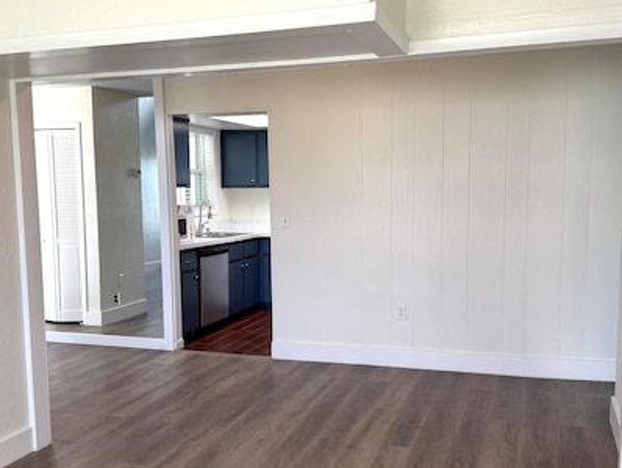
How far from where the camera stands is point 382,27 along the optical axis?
2.30 m

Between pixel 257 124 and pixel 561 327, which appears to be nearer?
pixel 561 327

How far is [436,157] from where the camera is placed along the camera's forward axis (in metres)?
4.97

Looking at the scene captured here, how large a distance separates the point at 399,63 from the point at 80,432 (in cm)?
331

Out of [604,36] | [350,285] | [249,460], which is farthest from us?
[350,285]

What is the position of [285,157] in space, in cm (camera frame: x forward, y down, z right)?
(533, -60, -21)

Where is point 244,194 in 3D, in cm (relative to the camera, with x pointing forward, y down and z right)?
(839, -49, -84)

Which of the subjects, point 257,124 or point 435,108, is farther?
point 257,124

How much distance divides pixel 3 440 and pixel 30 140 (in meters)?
1.58

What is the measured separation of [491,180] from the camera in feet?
16.0

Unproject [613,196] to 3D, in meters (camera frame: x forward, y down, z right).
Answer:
(4.64, -0.25, 2.06)

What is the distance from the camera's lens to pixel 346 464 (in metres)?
3.38

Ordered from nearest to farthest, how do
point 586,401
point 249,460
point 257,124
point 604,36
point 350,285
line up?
point 604,36, point 249,460, point 586,401, point 350,285, point 257,124

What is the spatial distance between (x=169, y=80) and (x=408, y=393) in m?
3.25

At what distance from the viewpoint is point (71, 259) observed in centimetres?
666

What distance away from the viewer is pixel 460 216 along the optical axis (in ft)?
16.2

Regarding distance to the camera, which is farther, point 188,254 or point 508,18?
point 188,254

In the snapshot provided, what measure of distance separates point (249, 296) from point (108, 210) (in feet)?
5.70

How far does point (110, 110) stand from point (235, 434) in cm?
415

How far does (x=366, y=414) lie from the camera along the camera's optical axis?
4114 mm

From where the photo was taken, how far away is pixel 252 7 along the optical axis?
7.66 ft

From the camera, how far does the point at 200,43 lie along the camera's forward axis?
8.16 ft

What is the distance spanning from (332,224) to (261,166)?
8.96 feet
